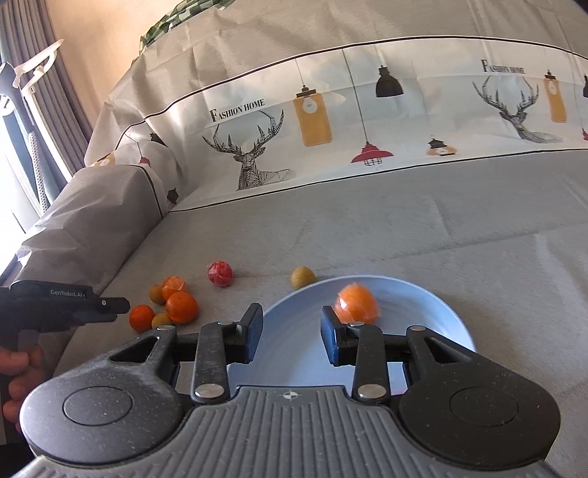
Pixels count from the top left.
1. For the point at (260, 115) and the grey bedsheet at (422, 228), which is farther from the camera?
The point at (260, 115) is deeper.
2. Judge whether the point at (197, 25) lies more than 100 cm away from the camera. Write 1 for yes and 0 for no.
0
